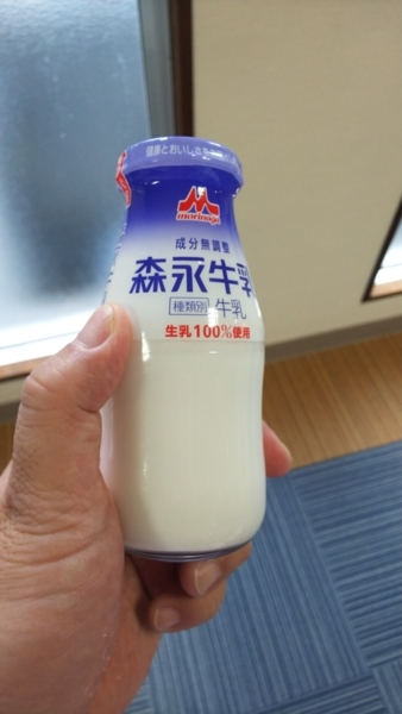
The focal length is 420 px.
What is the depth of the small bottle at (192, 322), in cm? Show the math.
Edge pixels: (184, 137), (181, 560)
Actual span: about 15.7 cm
Span in the image = sqrt((184 - 181)^2 + (560 - 137)^2) = 423 px
Distance = focal length * actual span / span in the image = 420 * 15.7 / 423 = 15.6 cm
